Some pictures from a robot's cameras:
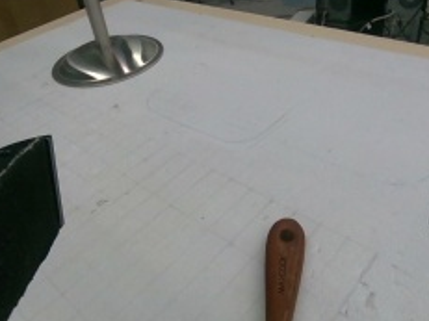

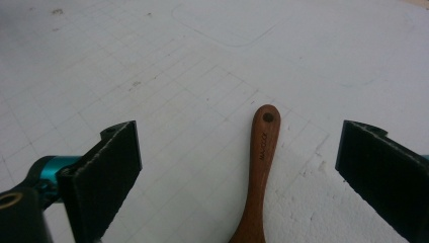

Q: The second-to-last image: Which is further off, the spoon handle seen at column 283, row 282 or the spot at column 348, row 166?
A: The spot at column 348, row 166.
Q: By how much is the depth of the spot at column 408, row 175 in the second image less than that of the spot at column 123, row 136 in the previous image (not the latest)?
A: 12.5 inches.
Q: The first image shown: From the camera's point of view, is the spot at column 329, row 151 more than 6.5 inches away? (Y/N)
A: Y.
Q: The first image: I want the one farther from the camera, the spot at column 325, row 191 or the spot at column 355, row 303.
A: The spot at column 325, row 191.
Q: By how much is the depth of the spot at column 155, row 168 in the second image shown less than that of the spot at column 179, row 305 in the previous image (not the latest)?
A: 2.3 inches.
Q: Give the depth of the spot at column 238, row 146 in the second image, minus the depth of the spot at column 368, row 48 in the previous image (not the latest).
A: -10.6 inches.
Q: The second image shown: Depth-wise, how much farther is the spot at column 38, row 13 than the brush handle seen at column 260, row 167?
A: 7.1 inches.
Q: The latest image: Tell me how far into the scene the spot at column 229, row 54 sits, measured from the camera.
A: 10.2 inches.
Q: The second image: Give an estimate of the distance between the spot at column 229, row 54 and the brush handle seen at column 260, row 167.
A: 5.8 inches.
